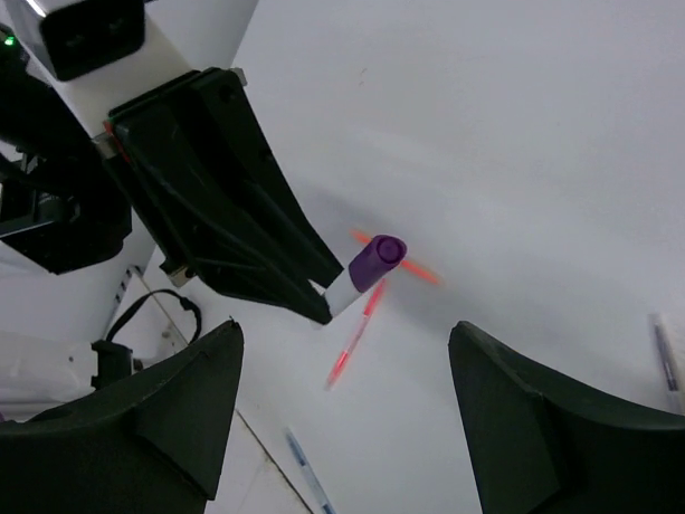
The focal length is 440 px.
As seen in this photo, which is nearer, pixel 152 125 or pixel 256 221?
pixel 152 125

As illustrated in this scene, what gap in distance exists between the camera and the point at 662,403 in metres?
0.296

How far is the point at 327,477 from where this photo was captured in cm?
47.2

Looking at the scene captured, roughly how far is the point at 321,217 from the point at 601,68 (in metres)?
0.338

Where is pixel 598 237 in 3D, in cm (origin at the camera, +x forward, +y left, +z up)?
(34.7, -20.6, 1.6)

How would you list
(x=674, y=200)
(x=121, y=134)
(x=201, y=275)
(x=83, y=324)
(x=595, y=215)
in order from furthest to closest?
(x=83, y=324), (x=595, y=215), (x=674, y=200), (x=201, y=275), (x=121, y=134)

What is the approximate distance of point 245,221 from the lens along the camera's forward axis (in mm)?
203

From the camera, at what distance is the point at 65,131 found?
24.4 centimetres

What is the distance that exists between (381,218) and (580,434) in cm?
44.3

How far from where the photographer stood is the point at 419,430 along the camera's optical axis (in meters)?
0.413

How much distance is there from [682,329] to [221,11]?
887 millimetres

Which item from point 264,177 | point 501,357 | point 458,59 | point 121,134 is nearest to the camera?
point 501,357

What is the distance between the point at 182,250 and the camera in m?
0.229

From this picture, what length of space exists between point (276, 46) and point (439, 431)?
63.8cm

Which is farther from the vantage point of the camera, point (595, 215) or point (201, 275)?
point (595, 215)

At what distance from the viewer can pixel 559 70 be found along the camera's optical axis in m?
0.399

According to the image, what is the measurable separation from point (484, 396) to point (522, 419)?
24 millimetres

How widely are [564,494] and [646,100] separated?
383 mm

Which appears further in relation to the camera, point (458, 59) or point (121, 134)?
point (458, 59)

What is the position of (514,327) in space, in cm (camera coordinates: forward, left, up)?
(37.5, -14.9, -6.2)

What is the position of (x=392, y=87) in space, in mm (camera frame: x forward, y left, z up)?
(536, -61, 206)

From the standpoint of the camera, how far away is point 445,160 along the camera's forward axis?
1.514ft

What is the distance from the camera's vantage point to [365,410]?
45.9cm
